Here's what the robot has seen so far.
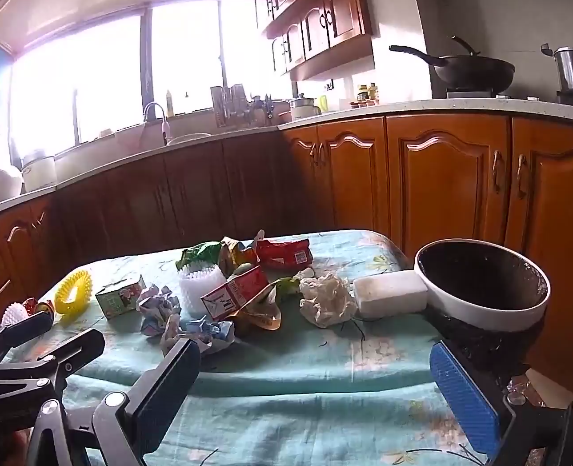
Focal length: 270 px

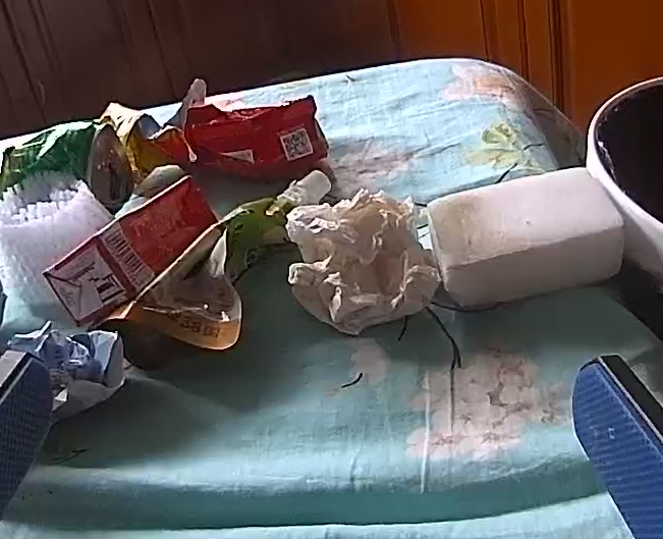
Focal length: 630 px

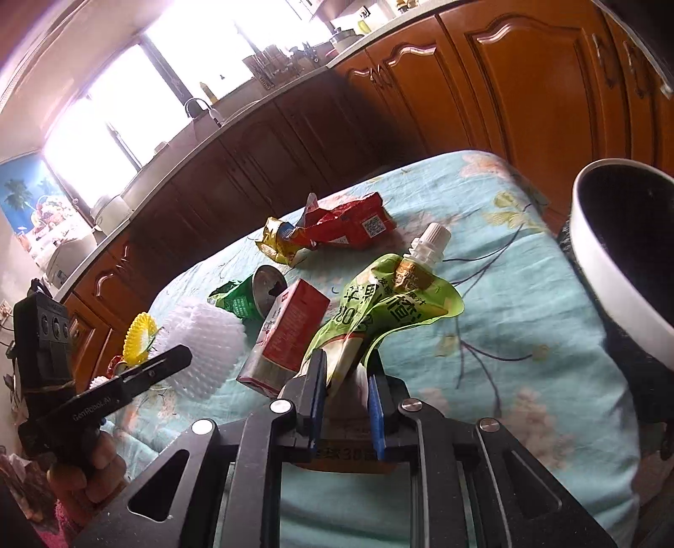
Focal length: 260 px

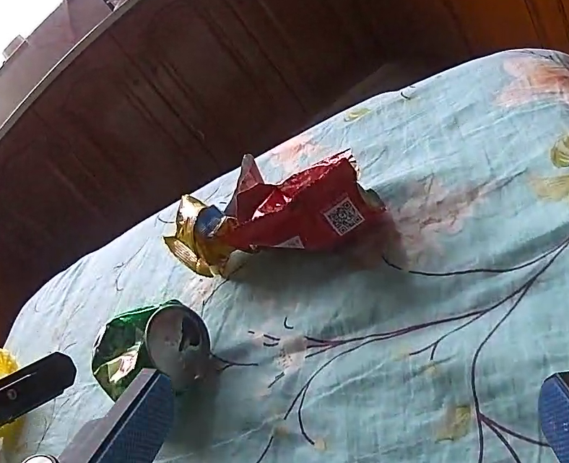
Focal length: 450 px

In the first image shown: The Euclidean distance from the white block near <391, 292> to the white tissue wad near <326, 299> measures seven centimetres.
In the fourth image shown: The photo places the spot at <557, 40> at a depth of sixty-five centimetres.
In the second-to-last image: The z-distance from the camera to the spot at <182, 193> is one hundred fourteen centimetres.
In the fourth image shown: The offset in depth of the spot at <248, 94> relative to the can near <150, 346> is one hundred nineteen centimetres.
